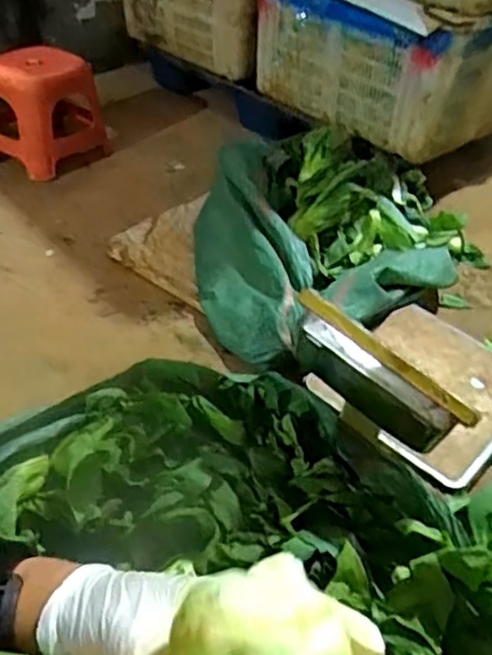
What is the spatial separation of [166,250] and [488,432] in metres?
0.857

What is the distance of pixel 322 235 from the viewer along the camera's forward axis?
1528mm

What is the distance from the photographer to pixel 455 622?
77.0 centimetres

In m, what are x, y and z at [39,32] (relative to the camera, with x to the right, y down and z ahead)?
(-0.686, -0.977, 2.155)

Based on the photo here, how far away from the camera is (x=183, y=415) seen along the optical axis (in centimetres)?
89.5

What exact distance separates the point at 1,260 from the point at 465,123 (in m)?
1.137

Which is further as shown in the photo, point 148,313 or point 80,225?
point 80,225

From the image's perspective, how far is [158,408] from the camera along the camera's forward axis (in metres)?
0.889

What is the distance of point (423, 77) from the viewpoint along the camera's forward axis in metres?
1.490

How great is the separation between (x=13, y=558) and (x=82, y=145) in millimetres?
1624

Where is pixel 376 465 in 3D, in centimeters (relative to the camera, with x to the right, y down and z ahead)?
(18.1, 19.4, 93.1)

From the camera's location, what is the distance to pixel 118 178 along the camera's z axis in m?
1.809

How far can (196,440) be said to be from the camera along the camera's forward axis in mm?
893

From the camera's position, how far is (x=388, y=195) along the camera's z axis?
5.252 feet

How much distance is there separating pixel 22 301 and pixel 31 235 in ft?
0.929

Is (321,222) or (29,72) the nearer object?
(321,222)

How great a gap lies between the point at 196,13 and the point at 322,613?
2.024 m

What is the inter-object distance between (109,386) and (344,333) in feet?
1.036

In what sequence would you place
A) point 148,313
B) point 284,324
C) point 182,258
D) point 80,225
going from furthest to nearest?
point 80,225, point 182,258, point 148,313, point 284,324

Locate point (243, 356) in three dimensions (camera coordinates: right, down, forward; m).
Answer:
(-0.006, 0.056, 1.242)

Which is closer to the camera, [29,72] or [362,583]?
[362,583]

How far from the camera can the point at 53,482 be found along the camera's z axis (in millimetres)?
876

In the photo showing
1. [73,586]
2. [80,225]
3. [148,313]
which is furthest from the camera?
[80,225]
